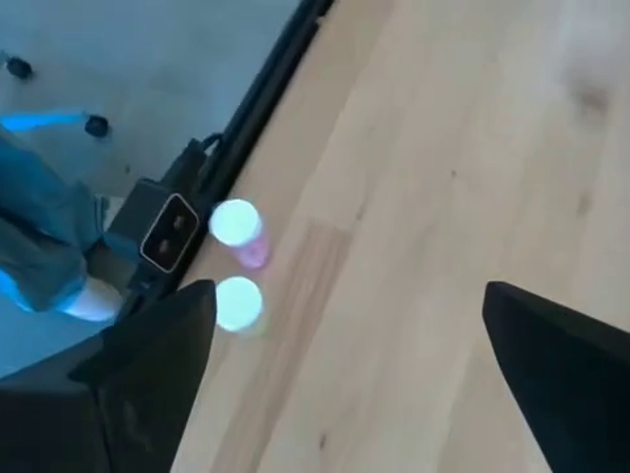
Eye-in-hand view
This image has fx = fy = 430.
depth of the yellowish bottle at pixel column 238, row 305
a) 30.8 centimeters
b) 15.3 centimeters
c) 21.7 centimeters
c

Nearer to camera: point column 230, row 181, or the pink bottle at pixel column 238, row 225?
a) the pink bottle at pixel column 238, row 225
b) point column 230, row 181
a

What distance separates point column 474, row 46 from the yellowish bottle at pixel column 238, row 305?
a) 15.7 centimeters
b) 53.5 centimeters
c) 28.9 centimeters
c

Distance between the pink bottle at pixel column 238, row 225 and point column 256, row 430 please
a) 19.6 centimeters
b) 12.3 centimeters
c) 31.0 centimeters
d) 49.1 centimeters
b

the depth at point column 3, row 59?
a) 139.1 centimeters
b) 67.1 centimeters
a

